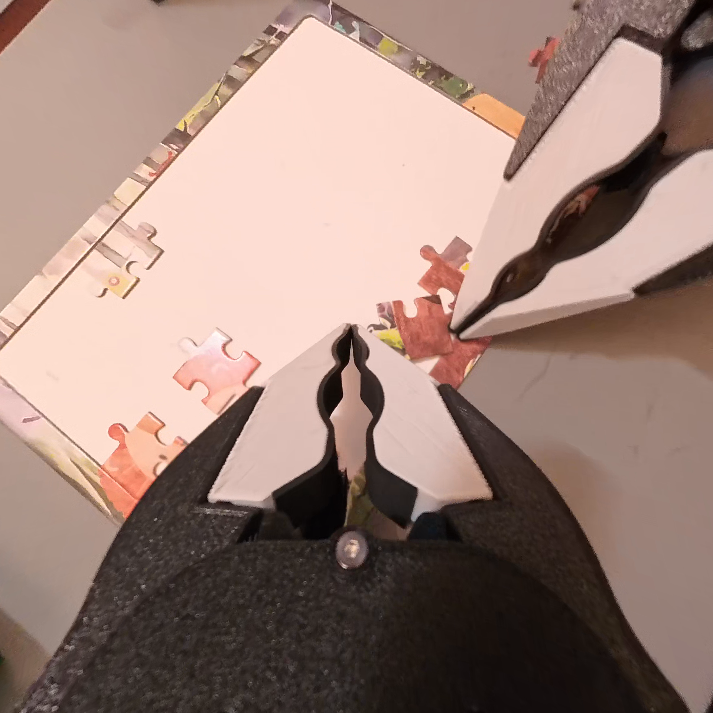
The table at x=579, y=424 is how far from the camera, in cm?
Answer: 14.7
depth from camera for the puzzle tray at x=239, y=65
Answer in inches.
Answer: 7.1
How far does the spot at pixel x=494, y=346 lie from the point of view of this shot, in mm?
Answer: 153
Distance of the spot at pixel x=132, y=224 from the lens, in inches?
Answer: 6.6
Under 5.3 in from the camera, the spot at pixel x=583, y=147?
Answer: Yes
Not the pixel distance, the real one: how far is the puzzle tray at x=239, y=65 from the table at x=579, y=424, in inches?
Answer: 10.9
